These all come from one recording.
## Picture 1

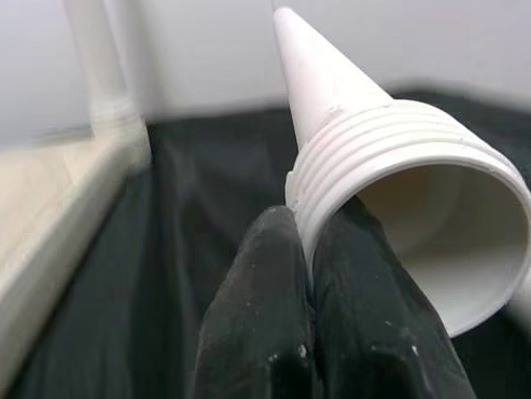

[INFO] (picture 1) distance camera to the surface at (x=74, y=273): 0.292 metres
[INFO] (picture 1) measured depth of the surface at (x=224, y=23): 0.535 metres
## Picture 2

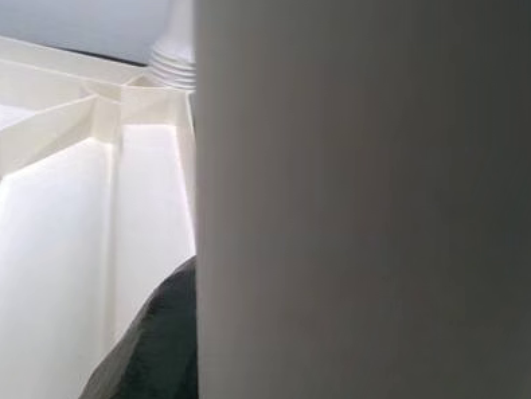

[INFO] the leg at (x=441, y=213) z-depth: 0.051 metres
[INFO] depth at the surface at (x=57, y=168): 0.406 metres
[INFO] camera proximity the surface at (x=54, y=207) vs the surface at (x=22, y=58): the surface at (x=54, y=207)
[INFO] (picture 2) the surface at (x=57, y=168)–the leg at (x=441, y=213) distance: 0.394 metres
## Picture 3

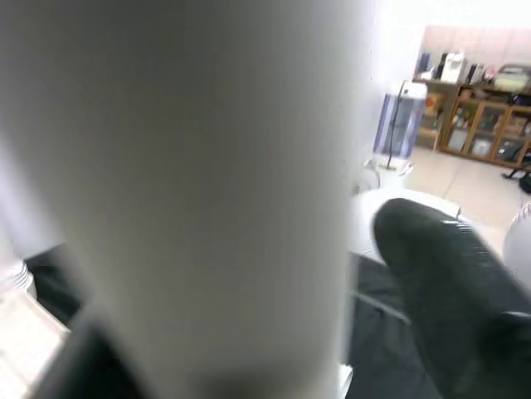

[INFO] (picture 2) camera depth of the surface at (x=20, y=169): 0.395 metres
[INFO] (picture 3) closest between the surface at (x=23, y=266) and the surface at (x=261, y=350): the surface at (x=261, y=350)
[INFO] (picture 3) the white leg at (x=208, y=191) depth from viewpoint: 0.051 metres
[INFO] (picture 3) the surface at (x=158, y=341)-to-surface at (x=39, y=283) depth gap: 0.467 metres
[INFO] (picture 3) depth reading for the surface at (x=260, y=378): 0.064 metres
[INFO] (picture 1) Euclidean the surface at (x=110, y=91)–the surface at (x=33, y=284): 0.246 metres
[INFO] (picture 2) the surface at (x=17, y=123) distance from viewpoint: 0.417 metres
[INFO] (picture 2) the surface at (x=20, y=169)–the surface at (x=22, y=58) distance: 0.142 metres
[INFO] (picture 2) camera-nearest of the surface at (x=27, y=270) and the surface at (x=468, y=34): the surface at (x=468, y=34)
